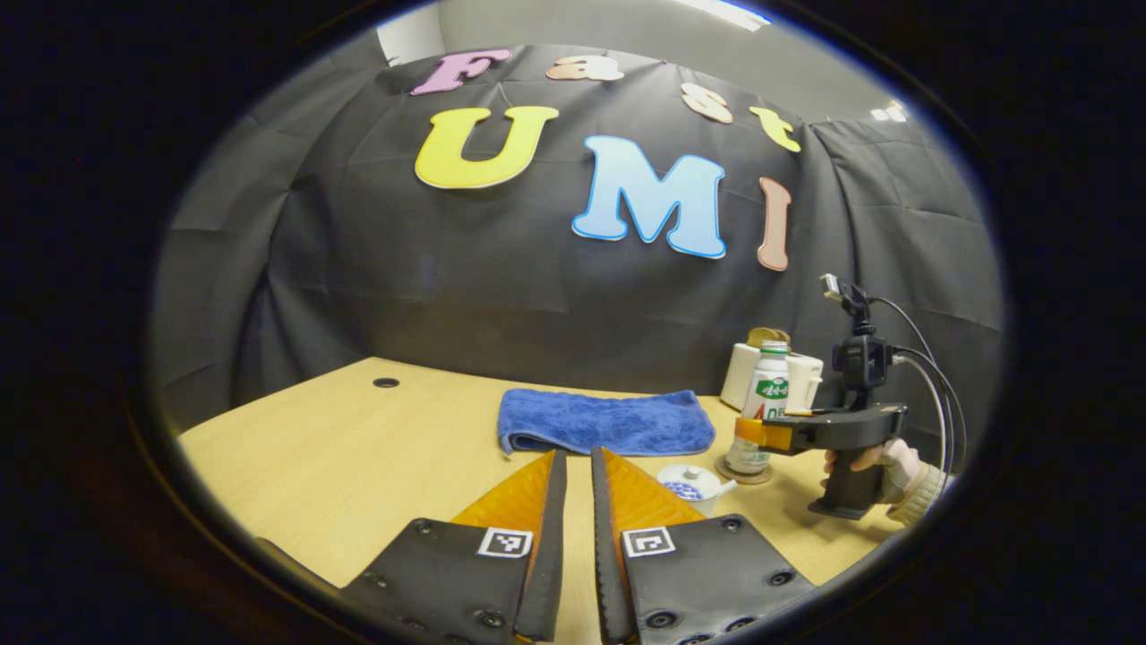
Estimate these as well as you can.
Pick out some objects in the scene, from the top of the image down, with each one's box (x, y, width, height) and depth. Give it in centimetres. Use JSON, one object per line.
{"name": "yellow letter U", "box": [415, 107, 144, 82], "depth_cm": 58.0}
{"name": "blue letter M", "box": [572, 135, 153, 124], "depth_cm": 67.0}
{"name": "blue towel", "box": [498, 389, 216, 67], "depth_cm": 47.0}

